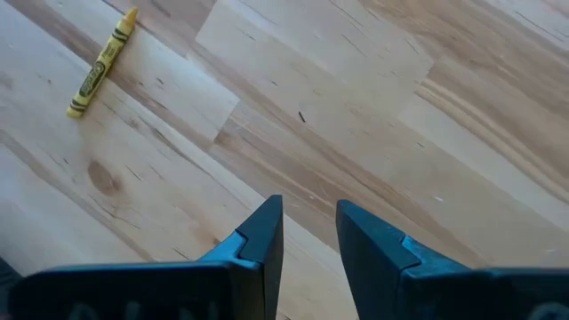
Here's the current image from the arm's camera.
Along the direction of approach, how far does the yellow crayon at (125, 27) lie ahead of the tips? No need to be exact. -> 0.12 meters.
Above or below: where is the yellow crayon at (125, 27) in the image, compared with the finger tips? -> Above.
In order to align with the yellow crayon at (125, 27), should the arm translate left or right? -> Left.
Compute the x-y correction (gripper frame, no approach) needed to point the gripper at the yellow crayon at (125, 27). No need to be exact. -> Left by 0.12 meters, up by 0.07 meters.
